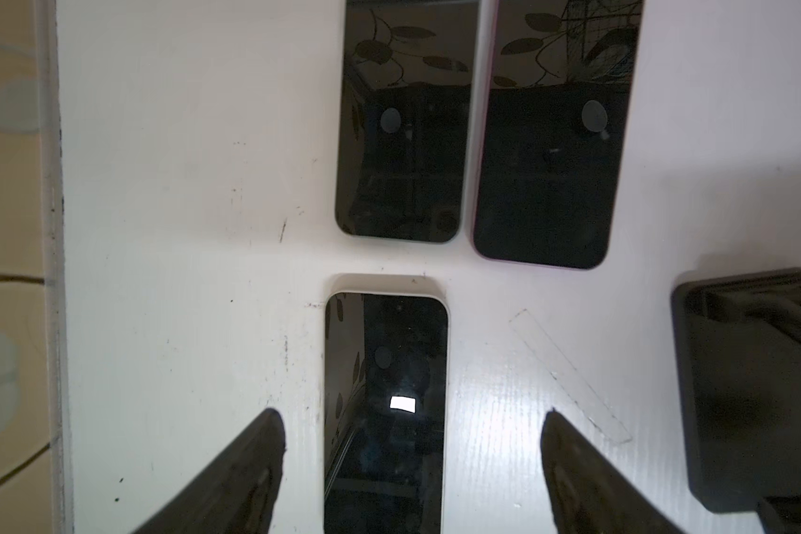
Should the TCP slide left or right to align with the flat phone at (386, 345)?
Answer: left
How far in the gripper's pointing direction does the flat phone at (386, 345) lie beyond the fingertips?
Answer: about 7.5 centimeters
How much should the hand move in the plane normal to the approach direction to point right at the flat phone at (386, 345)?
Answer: left: 1.5 centimeters, then down: 3.9 centimeters
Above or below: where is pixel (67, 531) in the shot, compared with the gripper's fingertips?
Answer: below
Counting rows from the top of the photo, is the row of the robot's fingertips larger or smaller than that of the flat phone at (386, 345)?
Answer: larger
